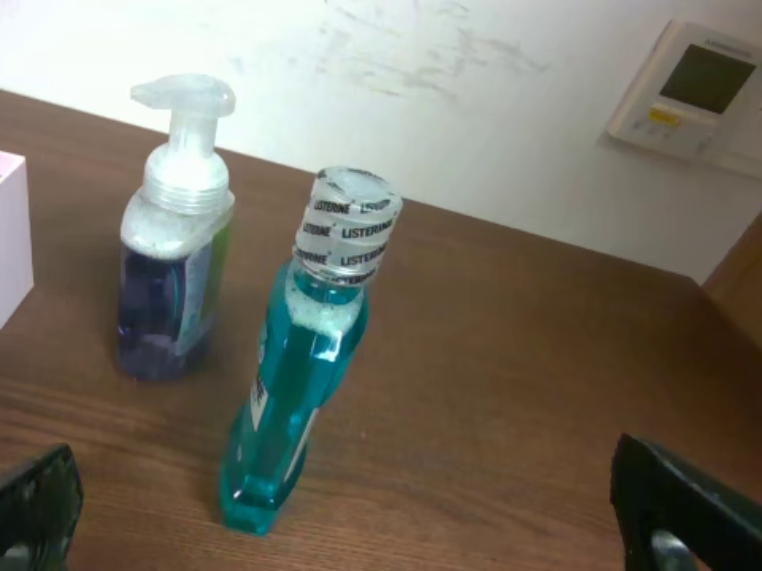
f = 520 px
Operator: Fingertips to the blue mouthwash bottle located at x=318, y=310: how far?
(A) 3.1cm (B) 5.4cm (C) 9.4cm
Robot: (C) 9.4cm
